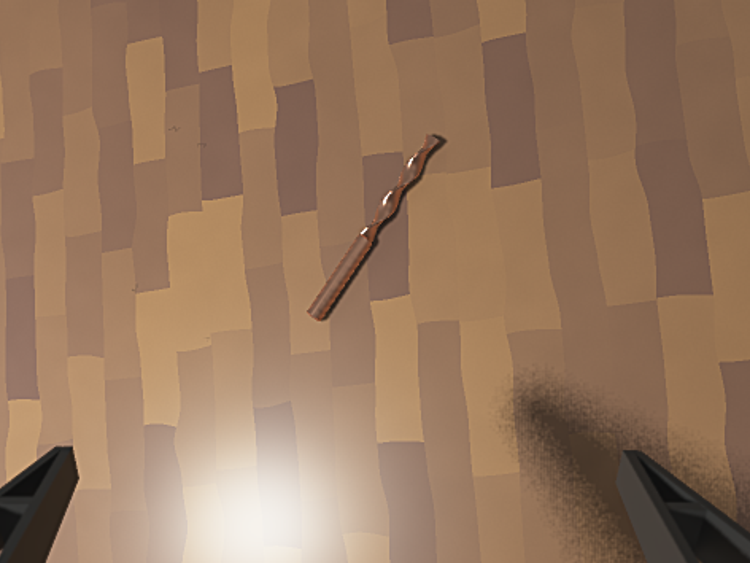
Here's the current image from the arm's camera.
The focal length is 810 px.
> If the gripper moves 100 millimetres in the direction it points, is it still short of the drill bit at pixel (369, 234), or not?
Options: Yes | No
Yes
